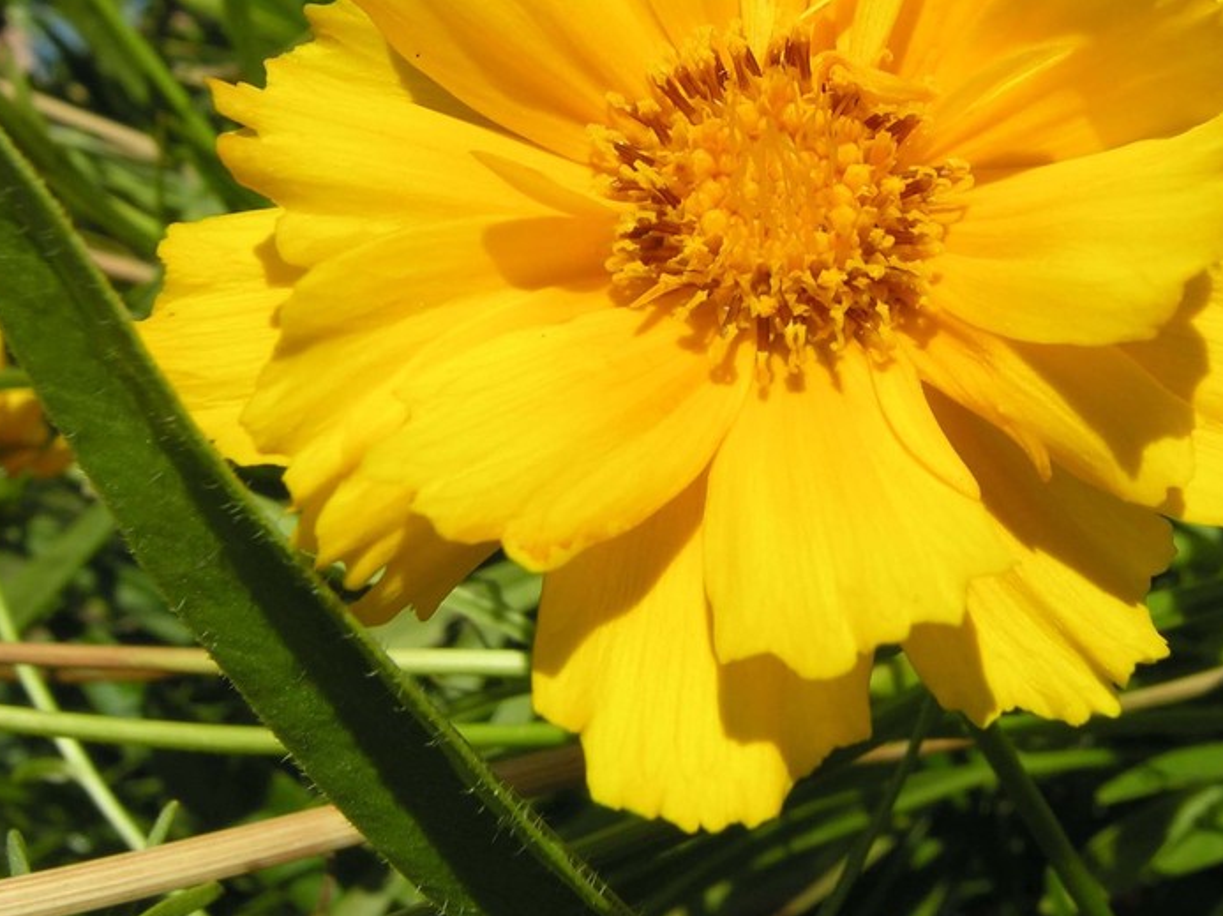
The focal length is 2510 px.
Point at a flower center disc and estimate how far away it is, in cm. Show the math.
Pixel: (772, 198)
Edges: (609, 106), (927, 279)
Size in pixels = sqrt((927 - 609)**2 + (279 - 106)**2) = 362 px
Actual size ~ 1.6 cm
Depth = focal length * actual size / size in pixels = 2510 * 1.6 / 362 = 11.1 cm
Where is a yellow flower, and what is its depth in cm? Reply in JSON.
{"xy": [773, 225], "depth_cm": 10.9}
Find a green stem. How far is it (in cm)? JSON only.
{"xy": [64, 742], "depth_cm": 11.8}
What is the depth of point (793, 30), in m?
0.11
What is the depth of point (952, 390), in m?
0.10
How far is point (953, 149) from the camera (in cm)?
10.7
